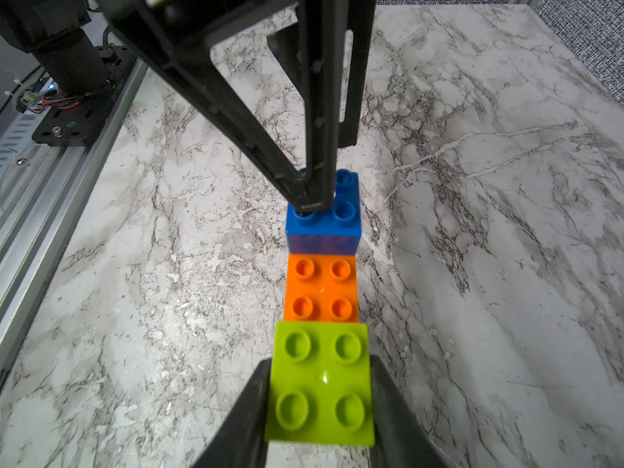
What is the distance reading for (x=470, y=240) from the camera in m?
0.27

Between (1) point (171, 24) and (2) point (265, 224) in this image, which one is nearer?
(1) point (171, 24)

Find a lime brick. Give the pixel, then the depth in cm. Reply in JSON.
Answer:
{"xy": [320, 389], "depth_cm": 8.3}

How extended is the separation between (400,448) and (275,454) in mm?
172

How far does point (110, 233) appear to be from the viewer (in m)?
0.27

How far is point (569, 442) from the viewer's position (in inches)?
7.69

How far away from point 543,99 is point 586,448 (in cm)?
41.1

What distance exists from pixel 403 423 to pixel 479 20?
2.223 ft

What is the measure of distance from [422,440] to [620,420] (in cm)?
27.0

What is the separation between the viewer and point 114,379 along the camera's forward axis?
21.4 centimetres

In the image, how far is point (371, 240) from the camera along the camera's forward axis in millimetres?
273

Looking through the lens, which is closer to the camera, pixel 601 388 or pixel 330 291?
pixel 330 291

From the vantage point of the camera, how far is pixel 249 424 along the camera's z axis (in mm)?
68

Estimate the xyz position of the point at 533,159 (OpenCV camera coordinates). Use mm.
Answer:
(282, -89, 325)

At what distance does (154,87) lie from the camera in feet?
1.27

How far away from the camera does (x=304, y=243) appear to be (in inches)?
4.33

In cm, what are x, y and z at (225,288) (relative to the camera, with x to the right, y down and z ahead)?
(-8.1, 4.7, 24.8)

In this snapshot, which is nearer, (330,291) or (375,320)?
(330,291)
